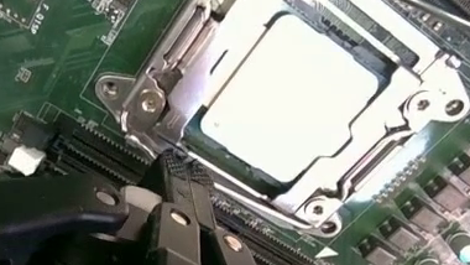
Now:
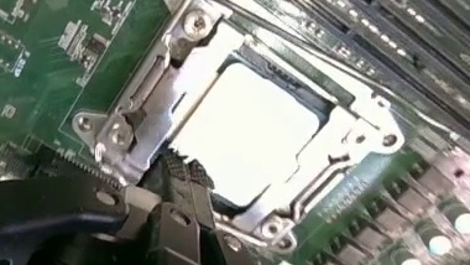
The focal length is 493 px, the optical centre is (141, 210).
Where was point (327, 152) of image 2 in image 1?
[383, 121]
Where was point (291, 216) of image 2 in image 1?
[338, 195]
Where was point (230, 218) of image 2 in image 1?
[271, 198]
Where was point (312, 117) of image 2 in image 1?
[370, 79]
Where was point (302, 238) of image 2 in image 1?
[348, 220]
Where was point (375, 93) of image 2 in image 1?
[442, 51]
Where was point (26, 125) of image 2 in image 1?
[43, 91]
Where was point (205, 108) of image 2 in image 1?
[250, 68]
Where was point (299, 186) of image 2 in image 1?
[350, 160]
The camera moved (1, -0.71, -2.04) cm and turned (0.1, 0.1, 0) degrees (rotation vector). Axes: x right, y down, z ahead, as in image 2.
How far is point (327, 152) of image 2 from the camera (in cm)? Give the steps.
Same point in image 1: (383, 121)
Lens distortion: small
Corrected for the turn = (383, 121) rotated by (-0.1, -0.1, 0) degrees = (382, 122)
Disparity in x = 382 − 327 = 55 px
Pixels from centre = 382 − 141 = 241 px
Depth = (focal length × move right − pixels from centre × move ahead) ÷ disparity = (493 × 1 − 241 × (-2.04)) ÷ 55 = (493 − (-491.64)) ÷ 55 = 984.64 ÷ 55 = 17.9 cm
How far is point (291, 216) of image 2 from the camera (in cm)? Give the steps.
Same point in image 1: (338, 195)
Lens distortion: small
Corrected for the turn = (338, 195) rotated by (-0.1, -0.1, 0) degrees = (337, 196)
Disparity in x = 337 − 291 = 46 px
Pixels from centre = 337 − 141 = 196 px
Depth = (focal length × move right − pixels from centre × move ahead) ÷ disparity = (493 × 1 − 196 × (-2.04)) ÷ 46 = (493 − (-399.84)) ÷ 46 = 892.84 ÷ 46 = 19.4 cm
